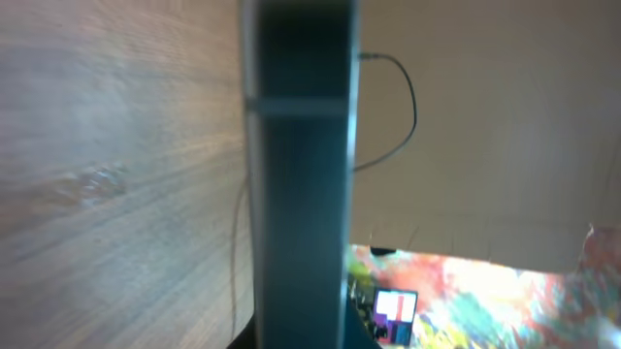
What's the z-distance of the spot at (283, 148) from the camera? The spot at (283, 148) sits about 46 millimeters away.
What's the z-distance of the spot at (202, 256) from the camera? The spot at (202, 256) sits about 234 millimeters away.
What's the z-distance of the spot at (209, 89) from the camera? The spot at (209, 89) sits about 217 millimeters away.
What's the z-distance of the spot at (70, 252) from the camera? The spot at (70, 252) sits about 133 millimeters away.
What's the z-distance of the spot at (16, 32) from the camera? The spot at (16, 32) sits about 105 millimeters away.
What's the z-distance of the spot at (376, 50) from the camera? The spot at (376, 50) sits about 790 millimeters away.
